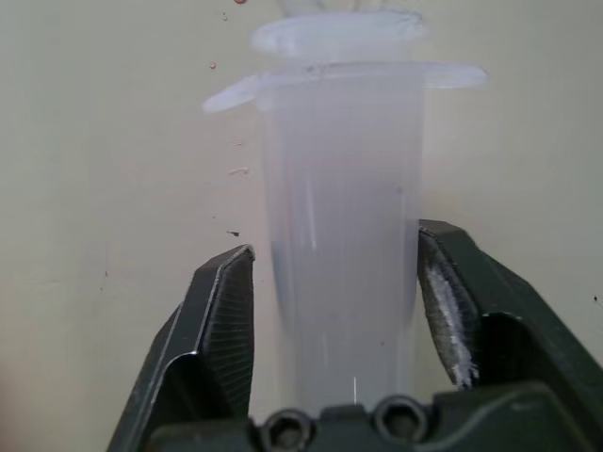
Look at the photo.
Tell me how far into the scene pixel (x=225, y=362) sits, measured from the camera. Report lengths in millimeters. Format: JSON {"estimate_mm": 70}
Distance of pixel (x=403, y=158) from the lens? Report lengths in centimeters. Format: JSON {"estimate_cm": 7.9}
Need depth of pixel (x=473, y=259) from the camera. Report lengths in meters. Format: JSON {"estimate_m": 0.071}
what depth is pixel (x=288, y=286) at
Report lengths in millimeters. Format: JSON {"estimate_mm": 88}
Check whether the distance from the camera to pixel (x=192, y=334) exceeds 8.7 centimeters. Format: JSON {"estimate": false}
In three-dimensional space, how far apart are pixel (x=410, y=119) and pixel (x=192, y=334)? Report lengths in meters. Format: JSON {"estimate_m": 0.062}
